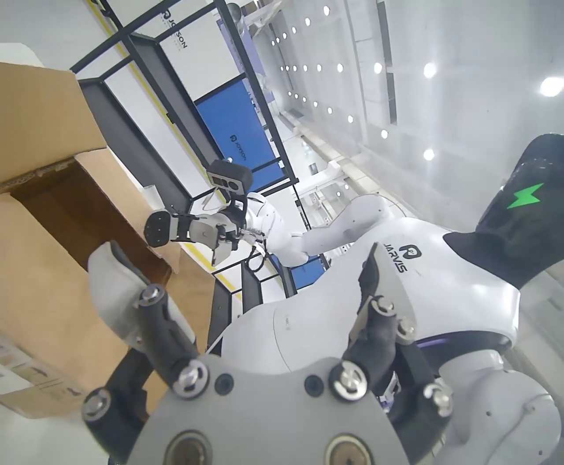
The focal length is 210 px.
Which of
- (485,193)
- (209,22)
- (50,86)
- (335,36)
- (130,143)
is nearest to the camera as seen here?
(50,86)

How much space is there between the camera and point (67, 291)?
0.682 ft

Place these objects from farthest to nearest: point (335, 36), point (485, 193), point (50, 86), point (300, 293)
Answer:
point (335, 36)
point (485, 193)
point (300, 293)
point (50, 86)

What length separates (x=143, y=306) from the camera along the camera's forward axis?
0.235 feet

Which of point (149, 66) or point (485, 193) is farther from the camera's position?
point (485, 193)

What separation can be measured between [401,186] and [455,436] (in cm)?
585.3

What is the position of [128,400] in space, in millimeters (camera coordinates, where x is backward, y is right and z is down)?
(-66, -47, 54)

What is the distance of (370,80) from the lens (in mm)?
4470

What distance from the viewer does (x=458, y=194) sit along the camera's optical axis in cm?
413.6

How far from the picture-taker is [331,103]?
5834 mm

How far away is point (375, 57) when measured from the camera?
13.408 feet

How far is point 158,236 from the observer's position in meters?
0.32

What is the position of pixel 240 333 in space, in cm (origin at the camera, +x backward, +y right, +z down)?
(-57.0, -7.8, 26.5)

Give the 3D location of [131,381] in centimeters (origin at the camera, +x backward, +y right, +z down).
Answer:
(-7.3, -5.0, 5.3)

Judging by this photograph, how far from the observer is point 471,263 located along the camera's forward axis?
33.8 cm

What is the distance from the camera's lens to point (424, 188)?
4711 millimetres

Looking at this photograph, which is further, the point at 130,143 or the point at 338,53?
the point at 338,53

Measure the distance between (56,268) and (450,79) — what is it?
5.10 m

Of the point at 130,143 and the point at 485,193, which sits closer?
the point at 130,143

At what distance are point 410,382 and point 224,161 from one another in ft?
1.08

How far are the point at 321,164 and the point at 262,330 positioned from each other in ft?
21.48

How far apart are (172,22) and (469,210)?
5.70m

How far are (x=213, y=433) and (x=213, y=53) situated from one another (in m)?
3.15
